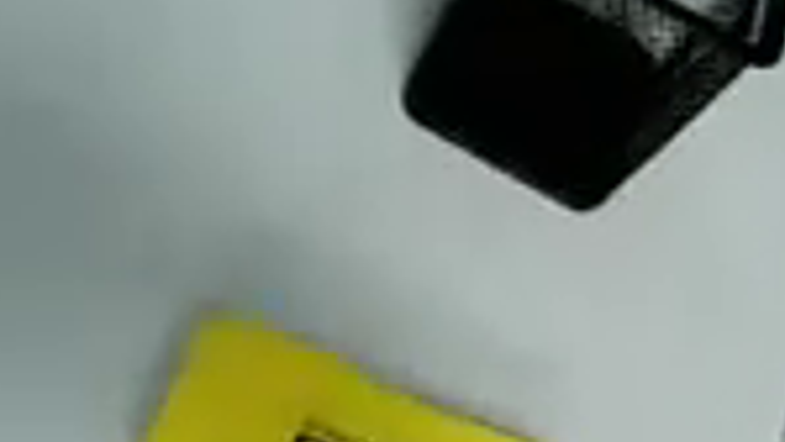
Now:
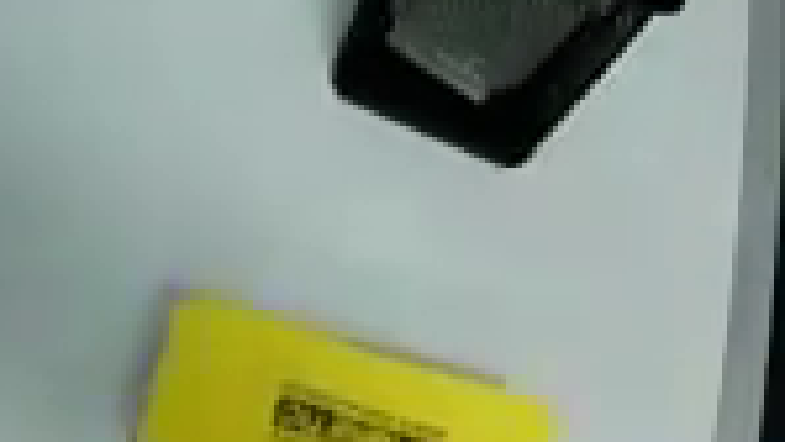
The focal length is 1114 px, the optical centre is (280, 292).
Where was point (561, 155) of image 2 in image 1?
[633, 204]
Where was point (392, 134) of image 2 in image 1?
[459, 164]
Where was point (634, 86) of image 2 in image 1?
[719, 138]
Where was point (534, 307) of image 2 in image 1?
[588, 365]
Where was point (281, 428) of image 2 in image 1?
out of view
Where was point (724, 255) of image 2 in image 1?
out of view
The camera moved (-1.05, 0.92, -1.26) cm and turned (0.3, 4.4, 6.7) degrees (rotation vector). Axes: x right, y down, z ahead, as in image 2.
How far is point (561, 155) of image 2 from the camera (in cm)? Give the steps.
Match in image 1: (633, 204)
Lens distortion: too large to triangulate
Estimated depth ≈ 36.9 cm
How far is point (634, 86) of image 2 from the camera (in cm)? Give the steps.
Match in image 1: (719, 138)
Lens distortion: too large to triangulate
Estimated depth ≈ 39.0 cm
